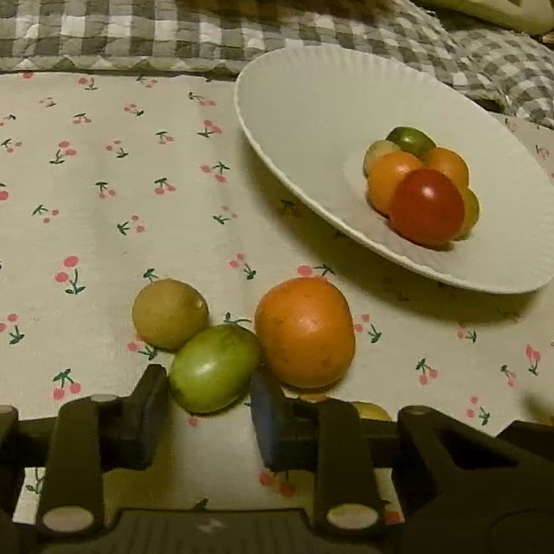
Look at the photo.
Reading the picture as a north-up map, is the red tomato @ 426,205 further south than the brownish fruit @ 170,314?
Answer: no
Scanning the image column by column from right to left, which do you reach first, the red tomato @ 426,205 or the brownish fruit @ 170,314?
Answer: the red tomato
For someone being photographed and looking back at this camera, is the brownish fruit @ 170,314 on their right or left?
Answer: right
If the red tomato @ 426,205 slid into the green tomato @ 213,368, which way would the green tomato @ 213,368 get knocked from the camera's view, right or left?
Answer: left
